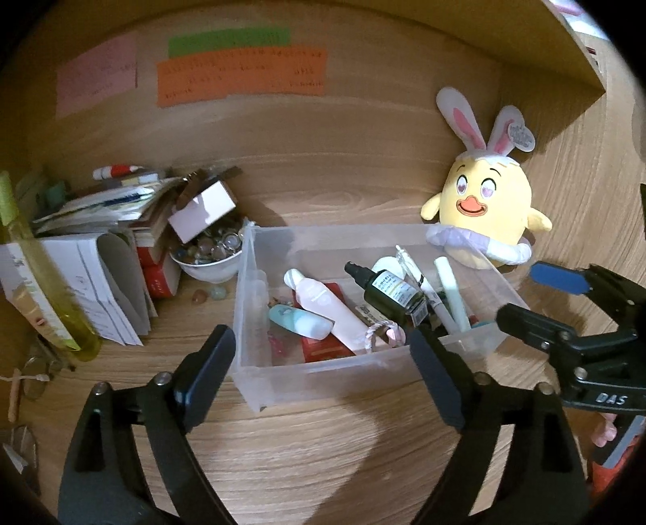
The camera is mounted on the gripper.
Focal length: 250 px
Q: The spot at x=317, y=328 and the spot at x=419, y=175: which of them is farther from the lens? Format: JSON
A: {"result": "spot at x=419, y=175"}
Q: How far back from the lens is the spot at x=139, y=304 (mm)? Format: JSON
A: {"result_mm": 204}
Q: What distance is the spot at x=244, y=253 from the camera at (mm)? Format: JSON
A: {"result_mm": 213}
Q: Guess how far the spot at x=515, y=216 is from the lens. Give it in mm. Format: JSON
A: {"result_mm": 256}
